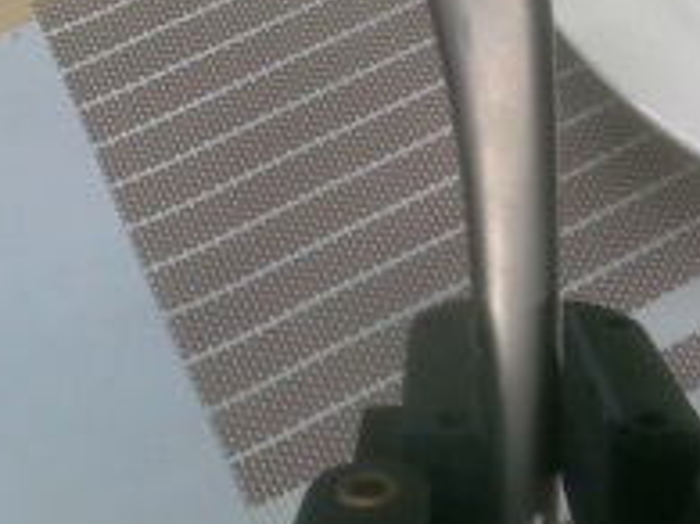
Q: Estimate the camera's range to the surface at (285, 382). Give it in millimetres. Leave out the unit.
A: 181
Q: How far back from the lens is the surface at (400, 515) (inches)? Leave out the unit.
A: 2.6
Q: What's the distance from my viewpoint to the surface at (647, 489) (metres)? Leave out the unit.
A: 0.070
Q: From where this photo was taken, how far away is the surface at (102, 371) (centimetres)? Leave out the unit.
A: 18.8
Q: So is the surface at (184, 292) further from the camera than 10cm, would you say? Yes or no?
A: Yes
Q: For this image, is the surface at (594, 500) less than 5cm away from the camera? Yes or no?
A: No
